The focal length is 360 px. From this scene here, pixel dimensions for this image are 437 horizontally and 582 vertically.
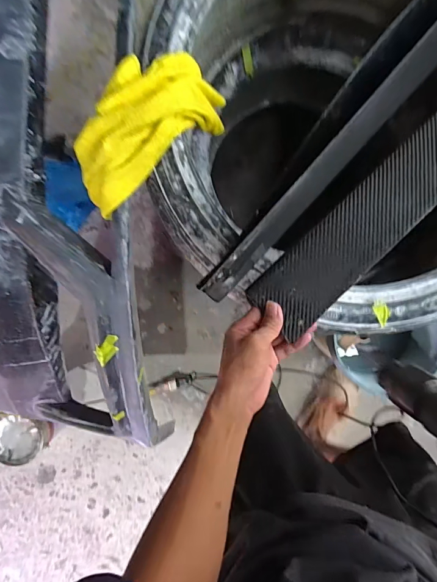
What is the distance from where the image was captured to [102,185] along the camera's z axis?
466 mm

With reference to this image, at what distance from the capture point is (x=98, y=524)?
1.251 metres

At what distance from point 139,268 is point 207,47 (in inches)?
27.78

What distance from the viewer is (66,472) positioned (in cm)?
125.3

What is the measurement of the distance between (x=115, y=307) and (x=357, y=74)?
1.440 ft

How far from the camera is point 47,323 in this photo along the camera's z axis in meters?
0.598

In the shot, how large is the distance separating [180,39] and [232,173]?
2.123 feet

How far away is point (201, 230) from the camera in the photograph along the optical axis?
48.0cm

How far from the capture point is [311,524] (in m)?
0.372

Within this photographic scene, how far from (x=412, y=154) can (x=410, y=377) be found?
29.7 cm

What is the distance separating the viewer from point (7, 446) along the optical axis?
103.7 centimetres

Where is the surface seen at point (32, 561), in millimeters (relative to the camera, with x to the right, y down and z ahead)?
(-658, 959, 1272)

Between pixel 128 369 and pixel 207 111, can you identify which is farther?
pixel 128 369

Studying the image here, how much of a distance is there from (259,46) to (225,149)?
54.4 centimetres

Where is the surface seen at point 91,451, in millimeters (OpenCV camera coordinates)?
(-444, 561, 1253)

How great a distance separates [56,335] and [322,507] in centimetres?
49.7

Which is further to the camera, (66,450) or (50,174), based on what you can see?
(66,450)

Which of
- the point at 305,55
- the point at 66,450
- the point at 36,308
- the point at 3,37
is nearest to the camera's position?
the point at 3,37

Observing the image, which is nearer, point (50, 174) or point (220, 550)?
point (220, 550)

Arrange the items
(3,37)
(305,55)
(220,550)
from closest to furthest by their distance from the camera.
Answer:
(220,550), (3,37), (305,55)

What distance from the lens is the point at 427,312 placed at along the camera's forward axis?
1.634ft

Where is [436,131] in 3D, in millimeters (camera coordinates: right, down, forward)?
(274, -201, 452)

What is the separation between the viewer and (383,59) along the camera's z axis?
17.40 inches
